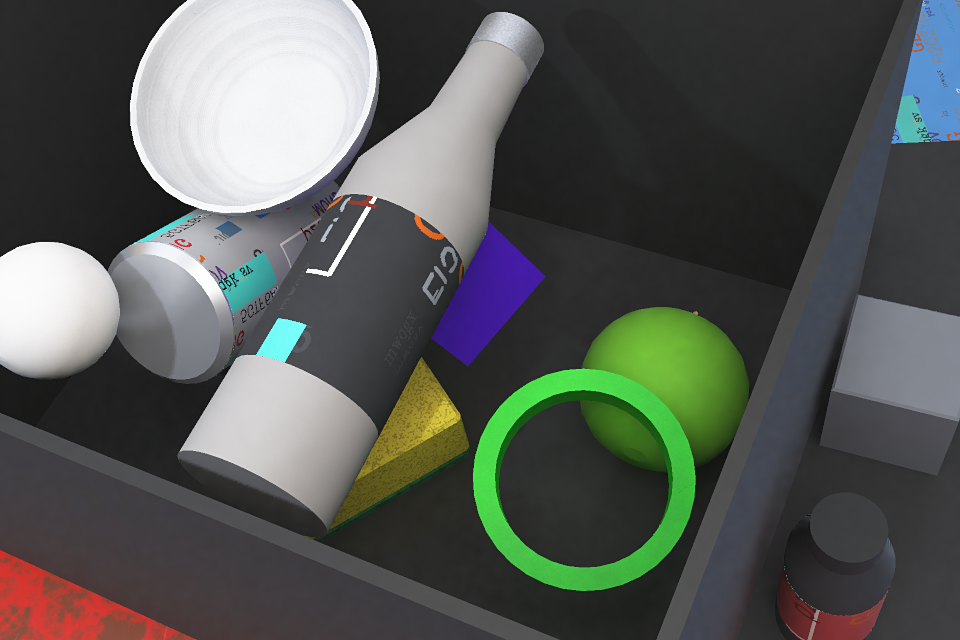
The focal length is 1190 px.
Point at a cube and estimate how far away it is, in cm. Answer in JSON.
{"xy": [896, 385], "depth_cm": 54.6}
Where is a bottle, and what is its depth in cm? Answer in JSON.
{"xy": [835, 571], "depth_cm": 47.2}
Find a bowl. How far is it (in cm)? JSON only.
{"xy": [254, 101], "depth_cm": 55.8}
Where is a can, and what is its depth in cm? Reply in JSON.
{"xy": [206, 285], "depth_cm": 48.9}
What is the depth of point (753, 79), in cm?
53.3
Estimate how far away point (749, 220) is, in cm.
61.4
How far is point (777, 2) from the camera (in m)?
0.49
